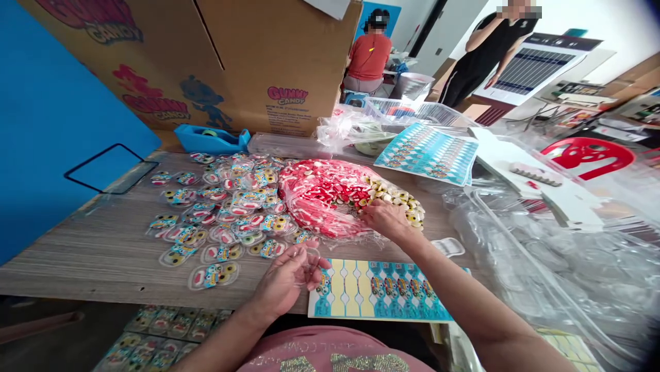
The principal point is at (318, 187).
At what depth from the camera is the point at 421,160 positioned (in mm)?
447

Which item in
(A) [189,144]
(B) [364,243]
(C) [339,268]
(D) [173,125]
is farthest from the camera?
(D) [173,125]

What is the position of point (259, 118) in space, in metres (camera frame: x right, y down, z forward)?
(-0.186, -0.287, 0.510)

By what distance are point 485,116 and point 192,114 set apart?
11.138 feet

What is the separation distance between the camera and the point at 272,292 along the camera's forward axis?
0.729ft

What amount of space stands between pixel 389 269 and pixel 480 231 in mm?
263

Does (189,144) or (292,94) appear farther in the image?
(189,144)

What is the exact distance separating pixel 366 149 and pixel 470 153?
1.020ft

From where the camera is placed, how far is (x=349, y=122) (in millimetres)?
525

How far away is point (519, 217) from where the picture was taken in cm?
43.2

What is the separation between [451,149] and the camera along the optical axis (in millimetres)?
508

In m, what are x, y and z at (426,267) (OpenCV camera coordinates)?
(0.190, 0.188, 0.286)

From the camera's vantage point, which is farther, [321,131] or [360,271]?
[321,131]

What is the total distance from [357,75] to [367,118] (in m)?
1.58

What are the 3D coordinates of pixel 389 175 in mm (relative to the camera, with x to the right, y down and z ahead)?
(250, -56, 574)

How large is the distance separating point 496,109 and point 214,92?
10.977 feet

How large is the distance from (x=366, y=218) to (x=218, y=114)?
23.58 inches

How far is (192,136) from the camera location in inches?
19.22

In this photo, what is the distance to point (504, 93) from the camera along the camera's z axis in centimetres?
193.4

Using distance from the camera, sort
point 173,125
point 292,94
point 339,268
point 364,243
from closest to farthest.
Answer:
point 339,268, point 364,243, point 292,94, point 173,125

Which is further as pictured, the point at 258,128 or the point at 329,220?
the point at 258,128

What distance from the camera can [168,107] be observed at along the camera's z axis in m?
0.50

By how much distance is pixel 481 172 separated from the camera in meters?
0.51
